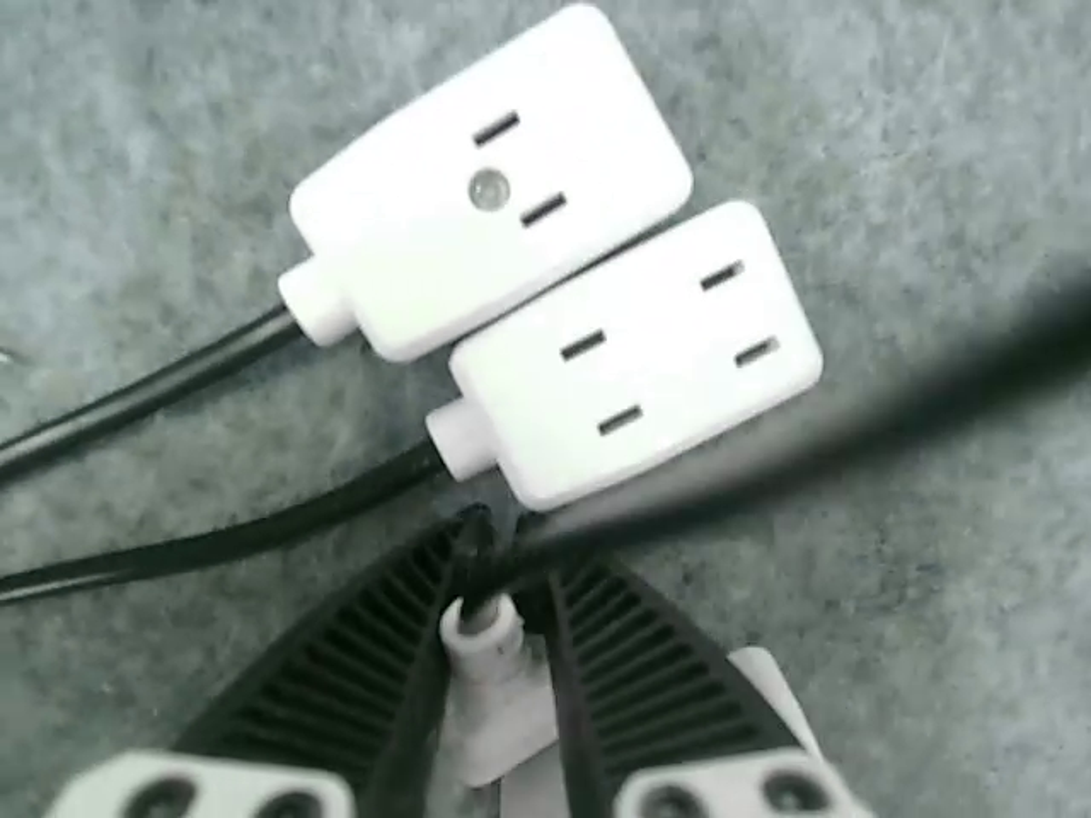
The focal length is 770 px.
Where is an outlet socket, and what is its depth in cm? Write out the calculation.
Pixel: (631, 358)
Opposite edges: (493, 435), (792, 282)
Size in pixels = sqrt((792 - 493)**2 + (435 - 282)**2) = 336 px
Actual size ~ 4.6 cm
Distance from the camera = focal length * actual size / size in pixels = 770 * 4.6 / 336 = 10.5 cm
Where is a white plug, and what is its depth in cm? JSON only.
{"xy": [481, 656], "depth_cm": 10.6}
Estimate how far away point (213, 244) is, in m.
0.12
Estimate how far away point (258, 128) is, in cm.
11.5
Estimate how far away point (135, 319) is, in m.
0.12
